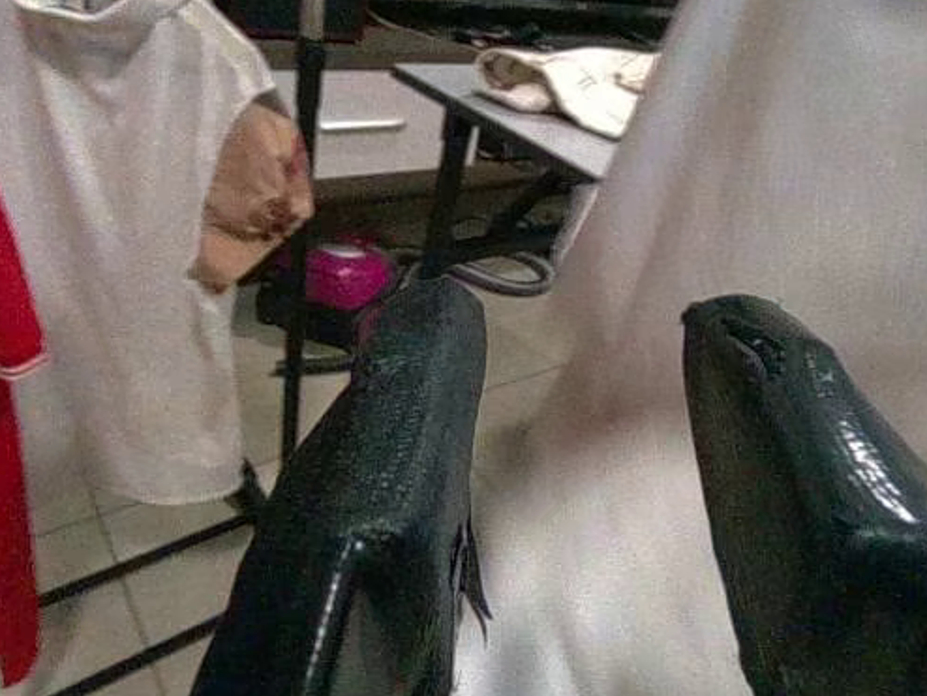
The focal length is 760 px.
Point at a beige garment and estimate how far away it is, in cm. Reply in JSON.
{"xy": [259, 197], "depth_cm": 63.5}
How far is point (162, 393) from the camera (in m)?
0.764
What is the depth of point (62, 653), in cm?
89.2
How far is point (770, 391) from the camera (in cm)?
7.4
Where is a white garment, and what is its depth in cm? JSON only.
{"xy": [96, 115], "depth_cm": 64.0}
